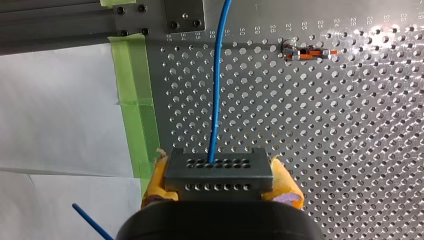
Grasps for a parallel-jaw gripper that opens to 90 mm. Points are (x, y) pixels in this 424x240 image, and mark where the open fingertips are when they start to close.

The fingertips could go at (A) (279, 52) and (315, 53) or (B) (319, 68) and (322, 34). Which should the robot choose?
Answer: B

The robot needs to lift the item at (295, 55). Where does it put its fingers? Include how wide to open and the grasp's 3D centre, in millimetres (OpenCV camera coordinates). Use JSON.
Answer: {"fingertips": [[304, 69], [307, 34]], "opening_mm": 31, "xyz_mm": [84, -69, 272]}

